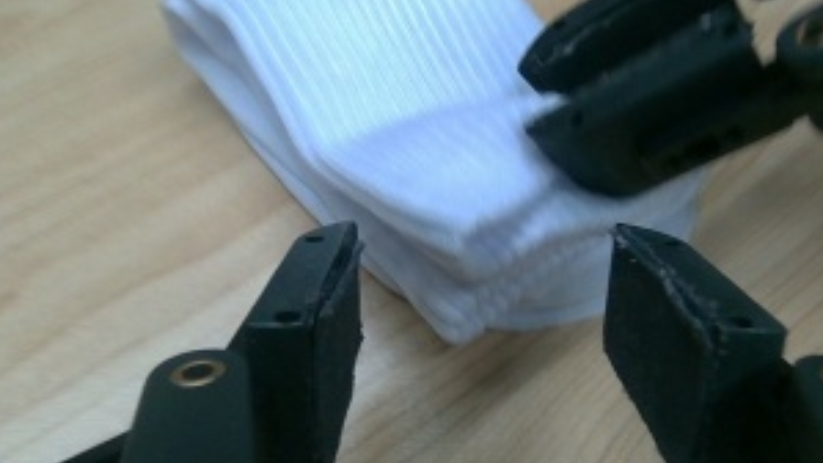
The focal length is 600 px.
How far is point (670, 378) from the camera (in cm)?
7.5
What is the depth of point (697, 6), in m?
0.11
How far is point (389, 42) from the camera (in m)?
0.14
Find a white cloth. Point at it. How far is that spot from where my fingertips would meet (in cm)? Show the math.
Where the fingertips would meet: at (478, 277), depth: about 11.4 cm
White cloth: at (356, 23), depth: about 13.6 cm
Ahead = object depth - fingertip depth = 13.6 - 11.4 = 2.2 cm
Right of the fingertips: about -2.6 cm
Down from the fingertips: about -5.6 cm
Total distance = sqrt(ahead^2 + right^2 + down^2) = sqrt(2.2^2 + (-2.6)^2 + (-5.6)^2) = 6.6 cm
